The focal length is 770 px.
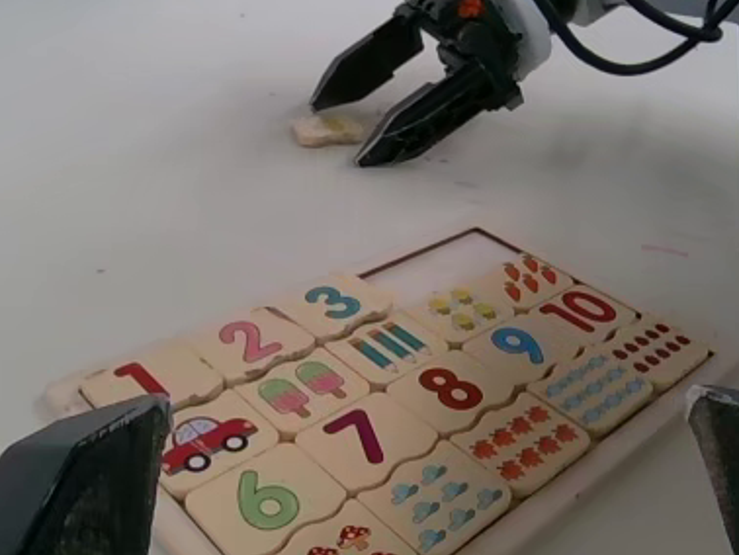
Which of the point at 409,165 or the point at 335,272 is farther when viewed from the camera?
the point at 409,165

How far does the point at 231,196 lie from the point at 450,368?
0.15m

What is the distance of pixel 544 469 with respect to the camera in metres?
0.22

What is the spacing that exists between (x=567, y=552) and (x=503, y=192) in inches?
8.59

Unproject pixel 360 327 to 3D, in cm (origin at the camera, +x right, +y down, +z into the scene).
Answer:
(-0.3, 1.8, 27.4)

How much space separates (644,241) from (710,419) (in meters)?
0.27

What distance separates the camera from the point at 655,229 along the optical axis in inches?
14.46

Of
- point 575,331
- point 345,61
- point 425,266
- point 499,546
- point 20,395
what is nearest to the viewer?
point 499,546

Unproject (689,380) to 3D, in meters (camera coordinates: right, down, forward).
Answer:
(0.110, 0.035, 0.265)

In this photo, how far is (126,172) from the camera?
37.3 centimetres

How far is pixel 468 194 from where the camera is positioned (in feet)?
1.25

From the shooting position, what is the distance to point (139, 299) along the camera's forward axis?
28.6 cm

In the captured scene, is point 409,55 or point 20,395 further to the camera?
point 409,55

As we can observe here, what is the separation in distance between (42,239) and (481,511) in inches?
8.36

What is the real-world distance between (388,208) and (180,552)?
0.684 ft

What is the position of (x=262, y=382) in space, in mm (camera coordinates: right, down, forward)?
(-34, 33, 244)

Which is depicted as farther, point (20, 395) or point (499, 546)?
point (20, 395)

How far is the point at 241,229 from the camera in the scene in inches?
13.26

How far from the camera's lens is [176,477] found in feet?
0.68

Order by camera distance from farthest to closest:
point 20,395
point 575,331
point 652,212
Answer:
point 652,212 > point 575,331 > point 20,395

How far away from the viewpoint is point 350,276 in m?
0.30

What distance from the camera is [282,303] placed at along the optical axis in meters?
0.28
